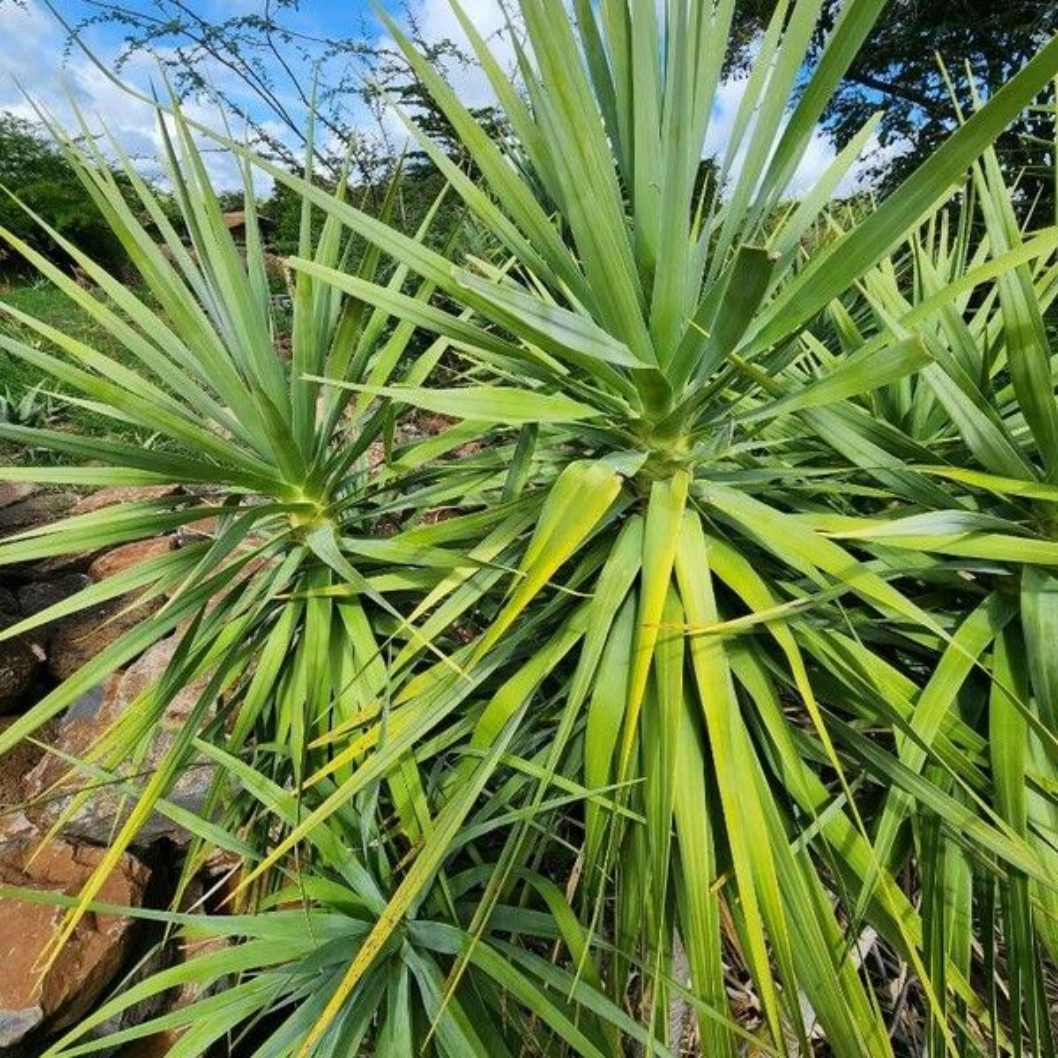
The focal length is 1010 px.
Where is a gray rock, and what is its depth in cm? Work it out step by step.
Location: (89, 732)
Edges: (64, 831), (175, 640)
Span in pixels = √((175 - 64)² + (831 - 640)²) = 221 px
Real span ≈ 29.0 cm
Distance from the camera = focal length · real span / span in pixels = 1010 · 29.0 / 221 = 132.5 cm
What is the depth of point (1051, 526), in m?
0.695
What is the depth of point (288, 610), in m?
0.807
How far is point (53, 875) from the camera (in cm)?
118.1
